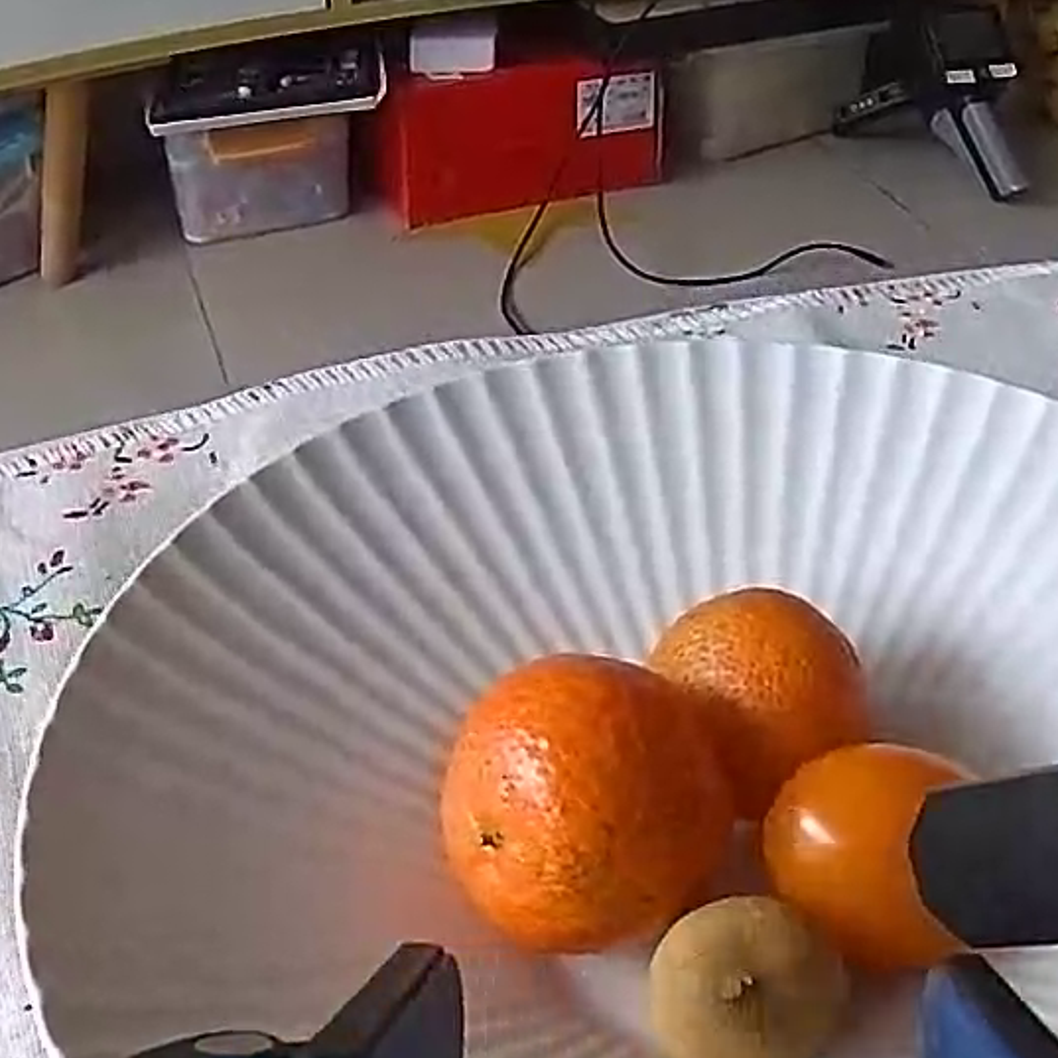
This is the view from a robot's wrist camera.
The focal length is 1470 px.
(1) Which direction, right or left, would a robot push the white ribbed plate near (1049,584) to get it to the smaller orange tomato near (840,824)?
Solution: left
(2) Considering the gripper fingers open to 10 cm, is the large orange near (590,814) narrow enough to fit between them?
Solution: yes
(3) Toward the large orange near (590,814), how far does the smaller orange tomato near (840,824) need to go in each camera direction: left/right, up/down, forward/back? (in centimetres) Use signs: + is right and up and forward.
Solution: (-3.4, +0.2, -0.7)
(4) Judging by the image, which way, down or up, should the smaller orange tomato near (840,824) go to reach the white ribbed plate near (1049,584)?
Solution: up
